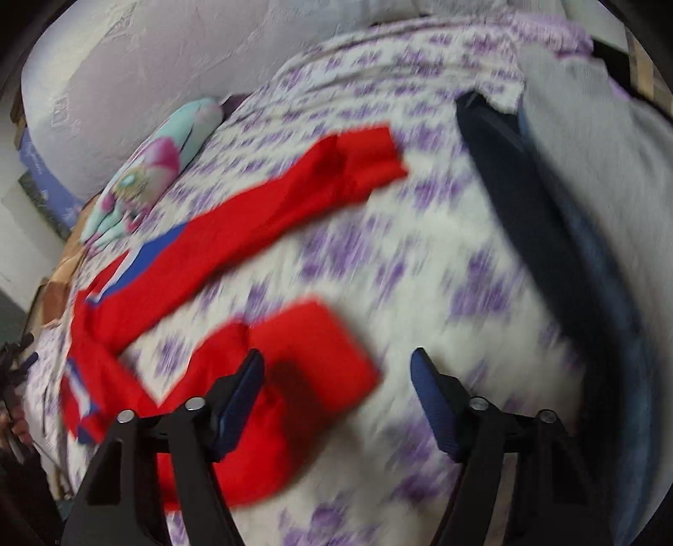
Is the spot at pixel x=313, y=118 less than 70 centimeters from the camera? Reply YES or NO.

YES.

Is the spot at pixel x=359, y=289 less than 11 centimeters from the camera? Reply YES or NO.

NO.

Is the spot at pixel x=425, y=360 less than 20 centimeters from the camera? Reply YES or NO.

YES.

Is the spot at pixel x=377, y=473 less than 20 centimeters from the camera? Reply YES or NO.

YES.

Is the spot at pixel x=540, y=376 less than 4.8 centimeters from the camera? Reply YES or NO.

NO.

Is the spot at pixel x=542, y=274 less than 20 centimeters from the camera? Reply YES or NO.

YES.

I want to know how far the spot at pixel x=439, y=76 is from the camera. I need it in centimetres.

Roughly 31.9 centimeters from the viewpoint.

